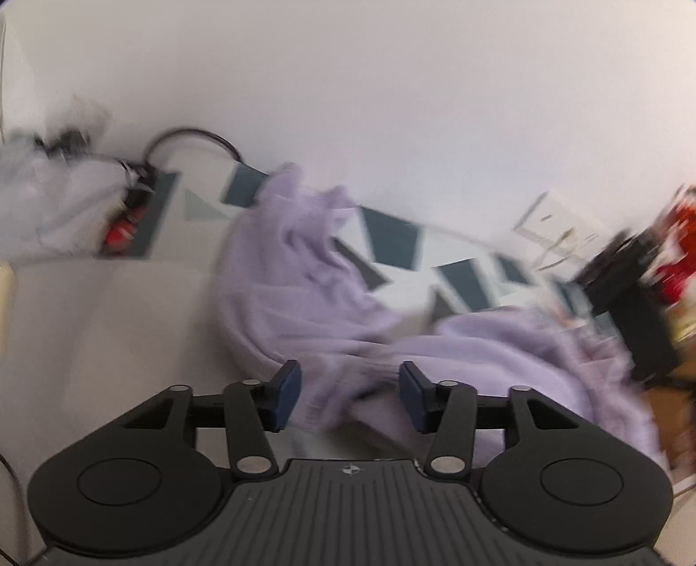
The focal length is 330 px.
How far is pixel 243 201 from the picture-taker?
15.07 inches

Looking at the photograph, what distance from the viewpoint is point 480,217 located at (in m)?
0.524

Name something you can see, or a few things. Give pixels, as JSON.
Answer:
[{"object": "black cable", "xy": [223, 142]}, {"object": "crumpled lilac fleece garment", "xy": [303, 289]}]

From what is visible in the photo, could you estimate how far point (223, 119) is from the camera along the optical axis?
0.365 metres

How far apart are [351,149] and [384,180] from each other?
7.0cm

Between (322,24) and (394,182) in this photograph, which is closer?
(322,24)

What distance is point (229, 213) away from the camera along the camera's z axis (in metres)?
0.362

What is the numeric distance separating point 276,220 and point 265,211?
16 millimetres

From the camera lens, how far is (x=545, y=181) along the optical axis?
475mm

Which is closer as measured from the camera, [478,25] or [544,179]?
[478,25]

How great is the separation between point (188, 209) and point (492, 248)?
0.508m

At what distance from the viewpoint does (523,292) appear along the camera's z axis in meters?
0.522

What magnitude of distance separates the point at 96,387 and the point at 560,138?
0.654 meters

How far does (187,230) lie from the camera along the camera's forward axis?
1.060 feet

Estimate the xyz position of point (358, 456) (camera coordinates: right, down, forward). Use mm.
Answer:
(8, 137, 236)

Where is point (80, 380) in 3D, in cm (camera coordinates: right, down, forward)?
(-20.2, 7.2, 18.0)

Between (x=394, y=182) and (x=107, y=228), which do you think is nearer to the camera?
(x=107, y=228)

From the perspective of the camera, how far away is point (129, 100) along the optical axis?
12.23 inches
